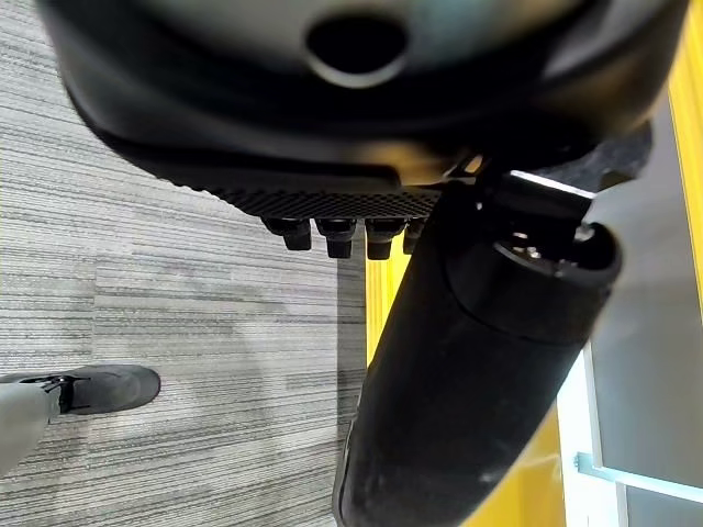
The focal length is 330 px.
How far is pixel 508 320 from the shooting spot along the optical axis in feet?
0.243

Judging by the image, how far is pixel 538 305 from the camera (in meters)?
0.071

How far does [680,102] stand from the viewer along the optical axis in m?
0.252

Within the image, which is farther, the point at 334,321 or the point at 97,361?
the point at 334,321

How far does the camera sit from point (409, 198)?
0.087m

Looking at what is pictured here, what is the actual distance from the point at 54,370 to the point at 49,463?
0.129 meters

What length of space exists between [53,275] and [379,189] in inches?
24.52

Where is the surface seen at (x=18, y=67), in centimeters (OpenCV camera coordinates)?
(-53.8, -32.3, 49.4)

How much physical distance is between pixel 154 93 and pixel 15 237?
63.4 centimetres

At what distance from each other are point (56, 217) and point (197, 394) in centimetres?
34.7

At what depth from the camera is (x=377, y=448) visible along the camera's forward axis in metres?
0.104

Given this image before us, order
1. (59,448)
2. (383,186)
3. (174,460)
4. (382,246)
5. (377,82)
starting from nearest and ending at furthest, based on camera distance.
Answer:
(377,82)
(383,186)
(382,246)
(59,448)
(174,460)

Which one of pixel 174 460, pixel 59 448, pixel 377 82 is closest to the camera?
pixel 377 82

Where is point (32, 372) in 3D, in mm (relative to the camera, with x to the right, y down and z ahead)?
(-471, 136, 462)

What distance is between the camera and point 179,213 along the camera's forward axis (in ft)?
1.907

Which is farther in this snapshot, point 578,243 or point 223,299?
point 223,299

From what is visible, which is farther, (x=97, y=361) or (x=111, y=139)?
(x=97, y=361)

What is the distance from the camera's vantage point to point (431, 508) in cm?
10.3

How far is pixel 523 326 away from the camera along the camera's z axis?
7.4 centimetres

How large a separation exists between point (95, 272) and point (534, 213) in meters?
0.636

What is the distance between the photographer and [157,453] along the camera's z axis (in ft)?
1.725

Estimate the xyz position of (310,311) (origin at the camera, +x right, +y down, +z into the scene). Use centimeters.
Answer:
(-11.7, 7.2, 68.5)

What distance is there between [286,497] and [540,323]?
0.703m
